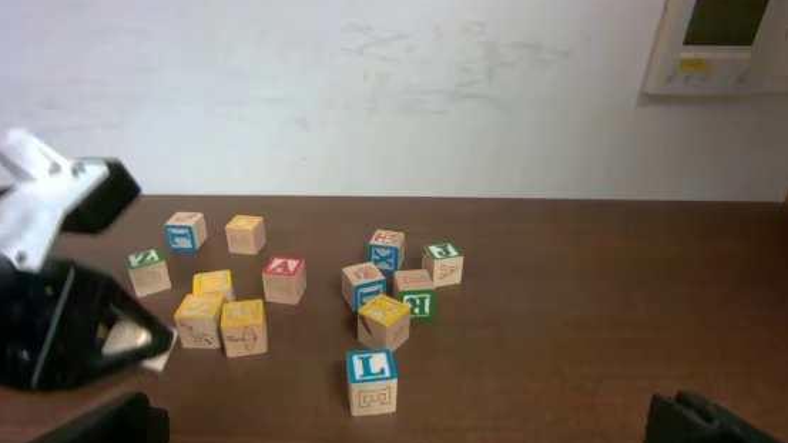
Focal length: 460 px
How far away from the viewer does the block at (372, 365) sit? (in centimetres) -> 30.4
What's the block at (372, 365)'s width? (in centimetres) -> 3.1
